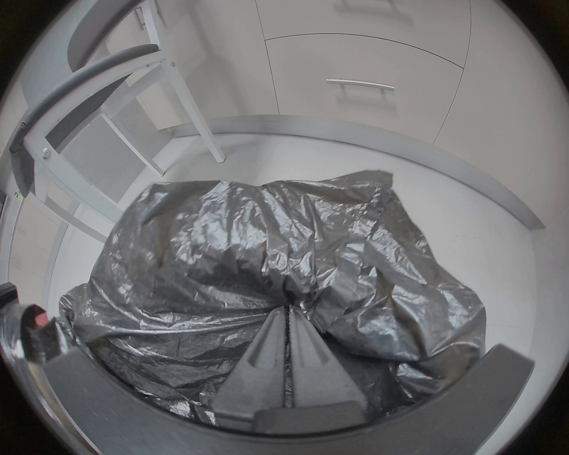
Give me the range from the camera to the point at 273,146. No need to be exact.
Approximately 20 in.

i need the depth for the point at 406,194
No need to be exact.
Approximately 14 in.

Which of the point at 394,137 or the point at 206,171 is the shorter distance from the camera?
The point at 394,137.

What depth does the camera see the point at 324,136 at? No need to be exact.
Approximately 19 in.

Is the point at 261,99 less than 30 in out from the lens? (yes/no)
Yes.

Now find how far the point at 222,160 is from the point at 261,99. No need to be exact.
Approximately 10 in.

